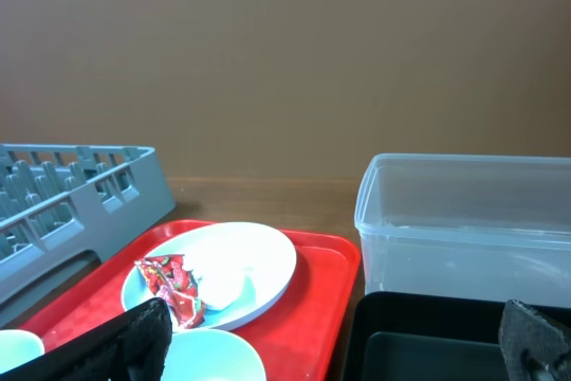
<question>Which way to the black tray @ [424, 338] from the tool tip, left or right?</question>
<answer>Right</answer>
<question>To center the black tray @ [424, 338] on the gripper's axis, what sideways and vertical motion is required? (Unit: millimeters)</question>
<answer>Right by 79 mm and down by 177 mm</answer>
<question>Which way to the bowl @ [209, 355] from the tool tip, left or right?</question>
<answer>Left</answer>
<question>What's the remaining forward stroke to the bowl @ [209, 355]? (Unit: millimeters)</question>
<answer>113 mm</answer>
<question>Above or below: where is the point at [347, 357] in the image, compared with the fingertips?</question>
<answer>Below</answer>
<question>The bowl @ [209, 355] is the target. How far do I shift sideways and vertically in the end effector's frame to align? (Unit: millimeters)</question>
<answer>Left by 97 mm and down by 153 mm</answer>
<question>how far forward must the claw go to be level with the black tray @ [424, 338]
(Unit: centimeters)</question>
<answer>15.3 cm</answer>
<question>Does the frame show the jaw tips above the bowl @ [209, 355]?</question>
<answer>Yes</answer>
